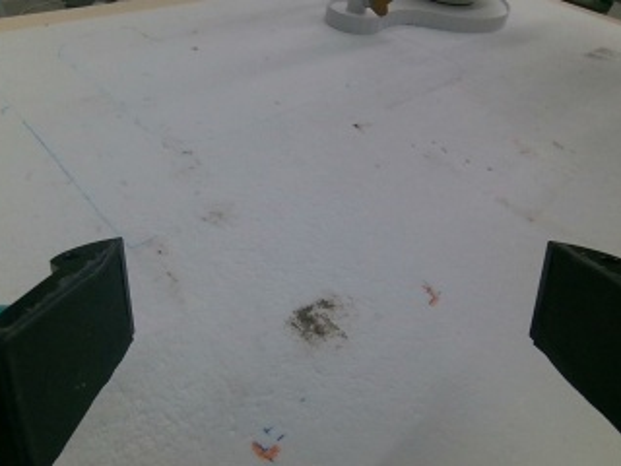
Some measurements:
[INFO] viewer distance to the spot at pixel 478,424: 15.4cm
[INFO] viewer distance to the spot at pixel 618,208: 26.4cm
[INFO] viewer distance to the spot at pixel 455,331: 18.1cm
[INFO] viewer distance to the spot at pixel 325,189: 23.4cm
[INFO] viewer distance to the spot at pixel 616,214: 25.9cm
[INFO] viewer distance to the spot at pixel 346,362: 16.3cm
